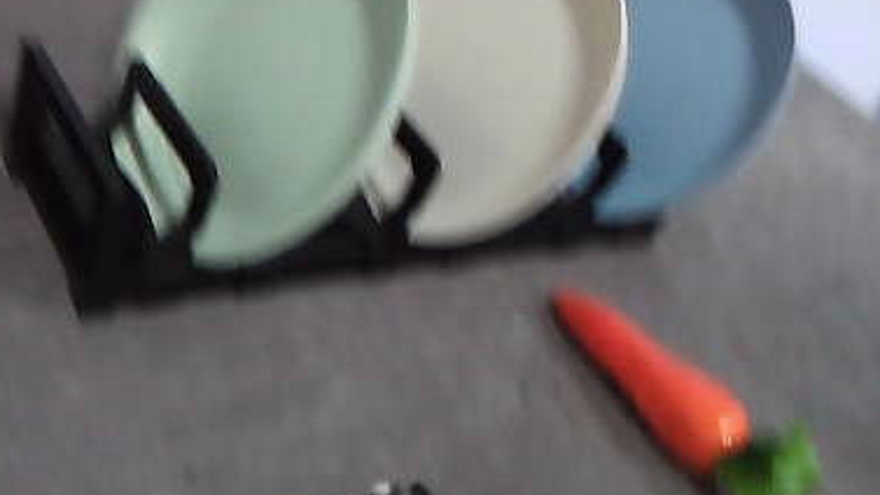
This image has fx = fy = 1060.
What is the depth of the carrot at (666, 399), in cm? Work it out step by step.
Actual size ≈ 14.9 cm
Edges: (574, 341), (812, 490)
Apparent size = sqrt((812 - 574)^2 + (490 - 341)^2) = 281 px
Distance from the camera = focal length * actual size / apparent size = 1060 * 14.9 / 281 = 56.2 cm
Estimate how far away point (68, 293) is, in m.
0.51
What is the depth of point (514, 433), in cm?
53.7
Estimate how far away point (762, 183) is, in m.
0.84
